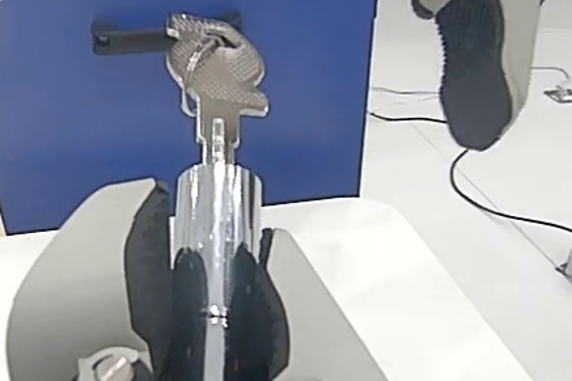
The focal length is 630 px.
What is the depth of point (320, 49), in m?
0.607
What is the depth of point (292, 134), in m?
0.653
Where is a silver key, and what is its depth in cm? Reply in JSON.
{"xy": [215, 66], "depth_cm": 15.7}
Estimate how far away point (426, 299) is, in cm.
49.9
